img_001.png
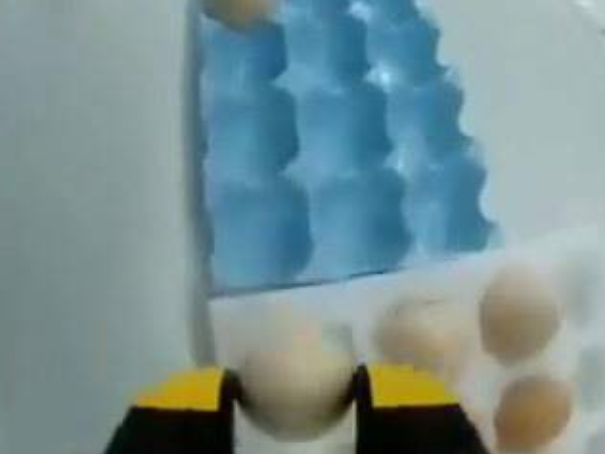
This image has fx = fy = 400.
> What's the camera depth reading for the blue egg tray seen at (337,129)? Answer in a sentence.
From the viewpoint of this photo, the blue egg tray seen at (337,129) is 21 centimetres away.
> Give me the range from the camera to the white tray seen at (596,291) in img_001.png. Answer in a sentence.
The camera is separated from the white tray seen at (596,291) in img_001.png by 19 centimetres.
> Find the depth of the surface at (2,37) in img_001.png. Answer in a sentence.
The surface at (2,37) in img_001.png is at a depth of 24 centimetres.
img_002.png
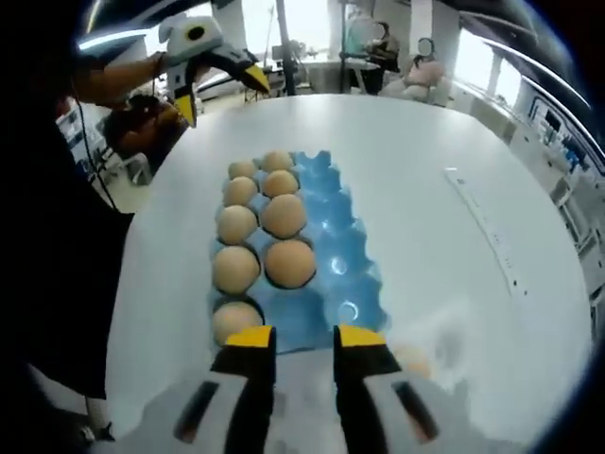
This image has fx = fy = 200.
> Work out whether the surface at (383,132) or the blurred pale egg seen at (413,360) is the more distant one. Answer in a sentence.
Of the surface at (383,132) and the blurred pale egg seen at (413,360), the one with the larger depth is the surface at (383,132).
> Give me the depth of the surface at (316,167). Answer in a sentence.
The z-distance from the camera to the surface at (316,167) is 19 centimetres.
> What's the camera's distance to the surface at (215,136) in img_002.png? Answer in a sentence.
The depth at the surface at (215,136) in img_002.png is 28 centimetres.
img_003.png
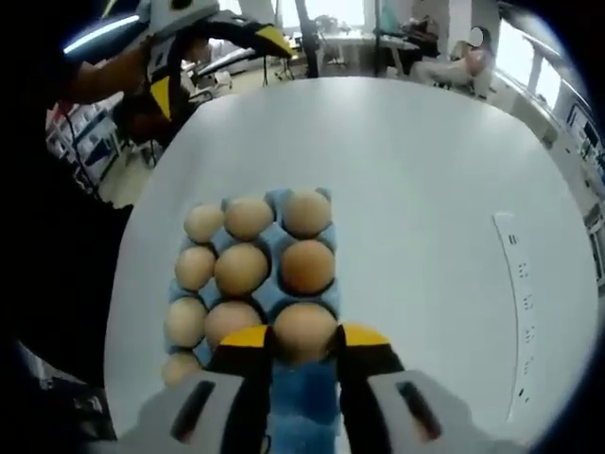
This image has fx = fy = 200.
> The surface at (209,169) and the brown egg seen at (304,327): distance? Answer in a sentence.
The surface at (209,169) and the brown egg seen at (304,327) are 24 centimetres apart.
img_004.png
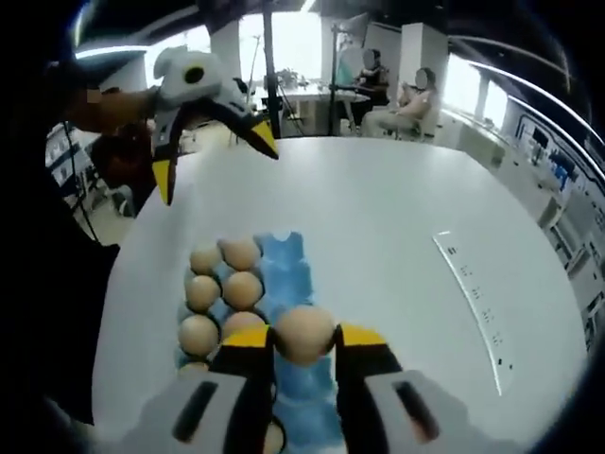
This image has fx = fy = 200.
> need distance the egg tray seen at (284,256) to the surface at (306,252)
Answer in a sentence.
The actual distance between the egg tray seen at (284,256) and the surface at (306,252) is close to 3 centimetres.
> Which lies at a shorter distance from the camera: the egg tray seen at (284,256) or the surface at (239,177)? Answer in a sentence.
Comparing the egg tray seen at (284,256) with the surface at (239,177), the nearer to the camera is the egg tray seen at (284,256).
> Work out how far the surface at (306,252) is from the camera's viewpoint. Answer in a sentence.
The estimated depth of the surface at (306,252) from the camera is 26 centimetres.
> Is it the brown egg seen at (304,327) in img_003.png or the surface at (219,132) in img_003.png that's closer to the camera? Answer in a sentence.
Weighing the brown egg seen at (304,327) in img_003.png against the surface at (219,132) in img_003.png for camera distance, the nearer is the brown egg seen at (304,327) in img_003.png.
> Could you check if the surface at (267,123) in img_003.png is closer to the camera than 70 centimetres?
Yes
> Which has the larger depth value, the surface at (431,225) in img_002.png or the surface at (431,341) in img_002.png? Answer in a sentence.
Seen from the camera, of the surface at (431,225) in img_002.png and the surface at (431,341) in img_002.png the further one is the surface at (431,225) in img_002.png.
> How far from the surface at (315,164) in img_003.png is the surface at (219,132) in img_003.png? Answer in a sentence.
Taking depth into account, the surface at (219,132) in img_003.png and the surface at (315,164) in img_003.png are 17 centimetres apart.
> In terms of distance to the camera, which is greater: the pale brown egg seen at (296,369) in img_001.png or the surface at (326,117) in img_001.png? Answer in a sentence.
Of the pale brown egg seen at (296,369) in img_001.png and the surface at (326,117) in img_001.png, the one with the larger depth is the surface at (326,117) in img_001.png.
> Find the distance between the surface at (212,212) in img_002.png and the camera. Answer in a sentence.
Along the camera's viewing axis, the surface at (212,212) in img_002.png is 20 centimetres out.
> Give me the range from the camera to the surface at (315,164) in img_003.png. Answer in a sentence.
Measured from the camera, the surface at (315,164) in img_003.png is 26 centimetres away.
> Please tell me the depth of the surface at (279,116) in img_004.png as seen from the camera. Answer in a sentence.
From where the picture was taken, the surface at (279,116) in img_004.png is about 70 centimetres away.
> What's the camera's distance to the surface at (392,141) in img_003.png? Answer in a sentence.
The surface at (392,141) in img_003.png sits 29 centimetres from the camera.
